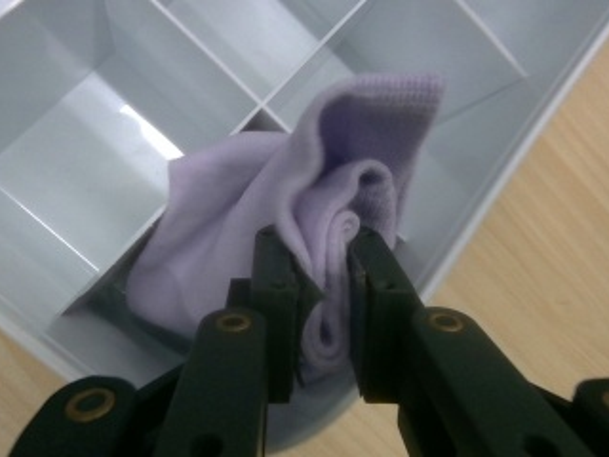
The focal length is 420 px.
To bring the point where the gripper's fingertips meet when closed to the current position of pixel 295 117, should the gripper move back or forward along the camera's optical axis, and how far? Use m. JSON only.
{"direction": "forward", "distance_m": 0.065}

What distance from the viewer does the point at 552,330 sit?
0.217 m

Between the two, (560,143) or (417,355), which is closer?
(417,355)

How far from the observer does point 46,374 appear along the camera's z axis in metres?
0.141

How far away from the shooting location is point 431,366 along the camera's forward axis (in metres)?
0.062

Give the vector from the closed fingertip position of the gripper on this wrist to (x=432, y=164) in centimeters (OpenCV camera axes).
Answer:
(5.1, -3.2, 5.8)

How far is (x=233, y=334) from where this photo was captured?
6.4 centimetres

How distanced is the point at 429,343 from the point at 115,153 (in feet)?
0.444

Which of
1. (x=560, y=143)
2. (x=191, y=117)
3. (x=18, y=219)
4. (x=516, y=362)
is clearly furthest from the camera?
(x=560, y=143)

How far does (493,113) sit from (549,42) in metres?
0.036

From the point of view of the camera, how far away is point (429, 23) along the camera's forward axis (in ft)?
0.510

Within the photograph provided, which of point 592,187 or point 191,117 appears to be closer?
point 191,117

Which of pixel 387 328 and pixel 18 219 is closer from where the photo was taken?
pixel 387 328

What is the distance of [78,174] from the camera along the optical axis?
0.486 feet

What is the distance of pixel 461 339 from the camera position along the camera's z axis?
0.065 meters

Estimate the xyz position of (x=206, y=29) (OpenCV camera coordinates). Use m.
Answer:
(-0.041, -0.083, 0.169)

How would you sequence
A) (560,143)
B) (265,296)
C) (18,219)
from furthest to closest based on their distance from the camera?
(560,143)
(18,219)
(265,296)

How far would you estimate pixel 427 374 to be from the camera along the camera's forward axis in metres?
0.062

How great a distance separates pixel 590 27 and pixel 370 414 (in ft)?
0.537

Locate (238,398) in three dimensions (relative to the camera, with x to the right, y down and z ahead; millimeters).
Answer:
(-8, 22, 52)

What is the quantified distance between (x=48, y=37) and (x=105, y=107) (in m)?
0.038

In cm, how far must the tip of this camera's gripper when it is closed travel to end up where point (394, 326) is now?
4.3

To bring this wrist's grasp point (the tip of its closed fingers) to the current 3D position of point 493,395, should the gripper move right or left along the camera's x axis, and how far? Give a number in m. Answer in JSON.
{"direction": "right", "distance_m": 0.023}

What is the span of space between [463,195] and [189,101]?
9.9 centimetres

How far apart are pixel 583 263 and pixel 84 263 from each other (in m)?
0.242

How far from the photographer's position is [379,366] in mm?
75

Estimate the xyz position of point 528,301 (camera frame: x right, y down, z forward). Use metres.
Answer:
(0.111, 0.037, 0.214)
